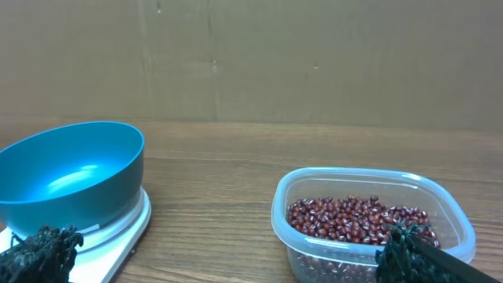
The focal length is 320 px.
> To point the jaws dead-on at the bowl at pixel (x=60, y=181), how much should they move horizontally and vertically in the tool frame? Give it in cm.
Left by 21.5 cm, then down by 15.2 cm
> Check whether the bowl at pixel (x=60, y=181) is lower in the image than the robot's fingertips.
No
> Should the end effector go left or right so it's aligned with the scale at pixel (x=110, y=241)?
Left
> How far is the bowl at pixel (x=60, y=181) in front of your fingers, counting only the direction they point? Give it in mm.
Around 260 mm
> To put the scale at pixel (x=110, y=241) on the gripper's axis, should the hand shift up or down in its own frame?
Down
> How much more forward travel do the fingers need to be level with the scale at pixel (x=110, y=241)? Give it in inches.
Around 6.9 in
